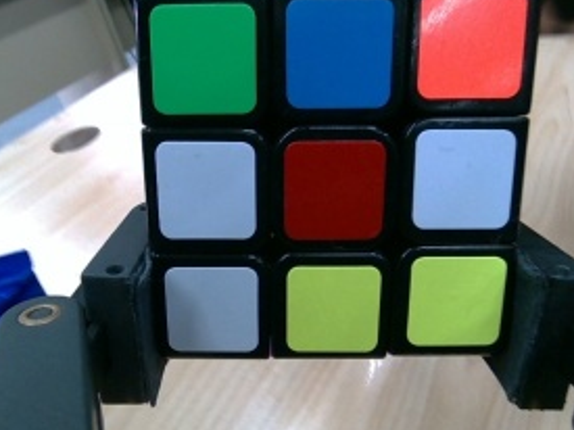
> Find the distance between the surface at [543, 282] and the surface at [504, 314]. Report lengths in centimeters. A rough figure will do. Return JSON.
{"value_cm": 1}
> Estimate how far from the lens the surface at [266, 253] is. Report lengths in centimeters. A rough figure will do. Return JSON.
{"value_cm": 8}
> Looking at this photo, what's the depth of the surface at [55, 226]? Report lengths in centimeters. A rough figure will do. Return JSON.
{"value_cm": 32}
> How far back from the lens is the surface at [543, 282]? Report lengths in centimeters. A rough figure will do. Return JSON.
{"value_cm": 7}
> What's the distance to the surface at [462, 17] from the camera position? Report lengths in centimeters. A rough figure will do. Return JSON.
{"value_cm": 7}
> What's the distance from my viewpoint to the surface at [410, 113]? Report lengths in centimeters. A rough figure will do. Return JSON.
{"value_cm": 8}
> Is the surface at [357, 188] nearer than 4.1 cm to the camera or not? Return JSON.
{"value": false}
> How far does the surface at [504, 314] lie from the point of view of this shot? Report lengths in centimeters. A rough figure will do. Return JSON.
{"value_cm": 8}
